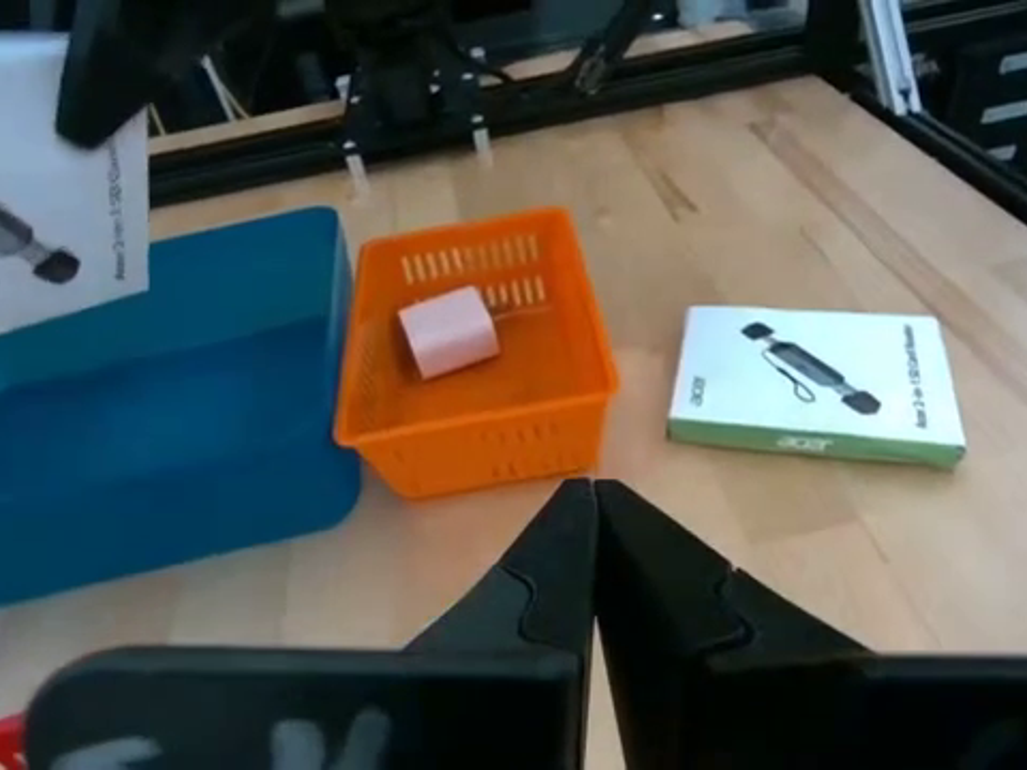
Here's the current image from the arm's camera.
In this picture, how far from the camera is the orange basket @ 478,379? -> 14.3 in.
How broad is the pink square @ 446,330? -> 1.7 in.
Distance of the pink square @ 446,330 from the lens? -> 13.9 in.
